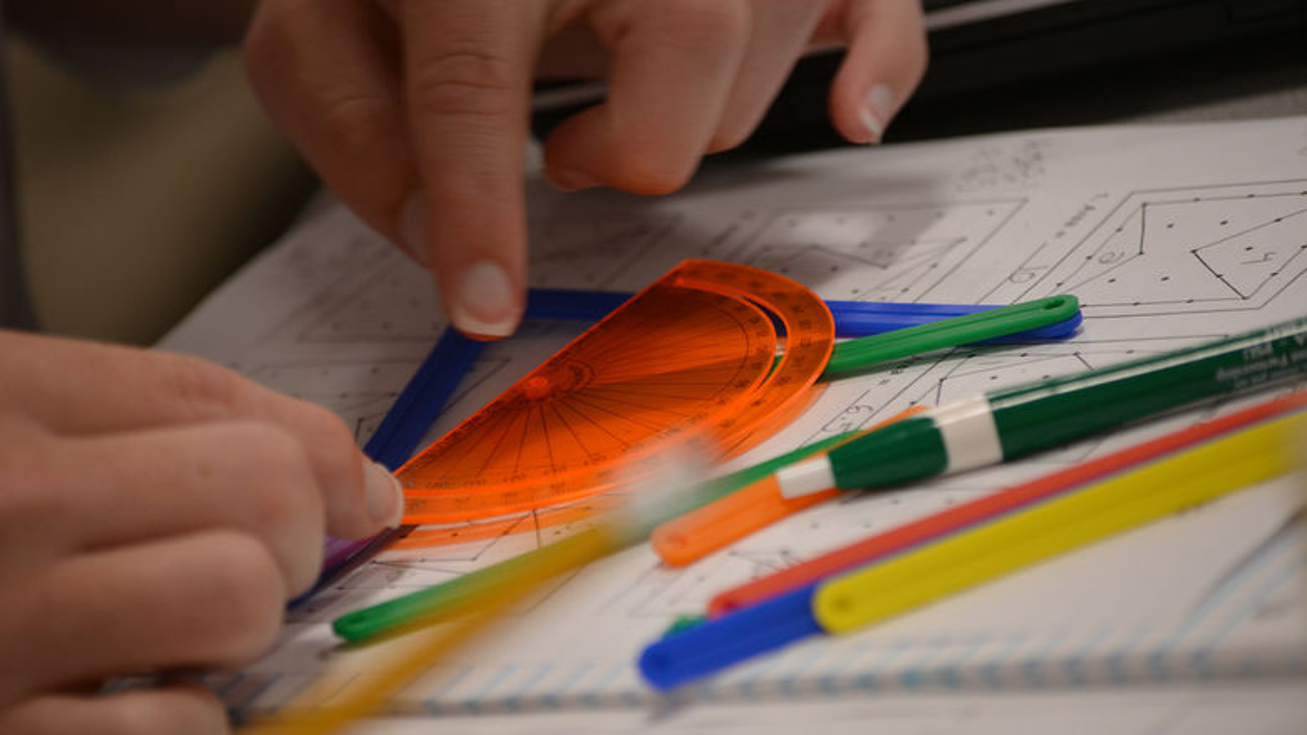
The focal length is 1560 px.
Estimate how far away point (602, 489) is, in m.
0.236
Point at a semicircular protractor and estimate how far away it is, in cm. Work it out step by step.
Location: (630, 395)
Opposite edges: (406, 506), (821, 302)
Apparent size = sqrt((821 - 406)^2 + (506 - 302)^2) = 462 px
Actual size ≈ 7.6 cm
Depth = focal length * actual size / apparent size = 1560 * 7.6 / 462 = 25.7 cm
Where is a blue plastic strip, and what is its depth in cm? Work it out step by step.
Location: (843, 313)
Opposite edges: (526, 303), (1079, 323)
Apparent size = sqrt((1079 - 526)^2 + (323 - 303)^2) = 553 px
Actual size ≈ 9.3 cm
Depth = focal length * actual size / apparent size = 1560 * 9.3 / 553 = 26.2 cm
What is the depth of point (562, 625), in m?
0.211
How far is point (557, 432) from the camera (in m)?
0.252
